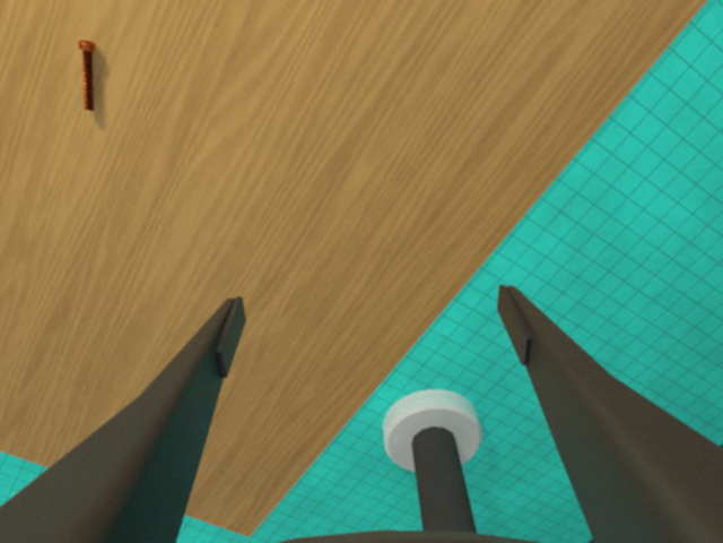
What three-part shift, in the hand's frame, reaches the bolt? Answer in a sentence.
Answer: In the end effector's own frame, reaching the bolt takes a move of 17.2 centimeters to the left, 3.4 centimeters up and 22.3 centimeters forward.
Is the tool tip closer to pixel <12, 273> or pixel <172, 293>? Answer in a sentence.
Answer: The fingertips lie closer to one of pixel <12, 273> and pixel <172, 293>: pixel <172, 293>.
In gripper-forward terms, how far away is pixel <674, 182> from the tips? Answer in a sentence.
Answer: Along the tool axis, pixel <674, 182> sits beyond the tool tip by 24.1 centimeters.
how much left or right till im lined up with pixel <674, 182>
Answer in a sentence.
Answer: In the left-right direction, pixel <674, 182> is displaced from the claw by 22.7 centimeters to the right.
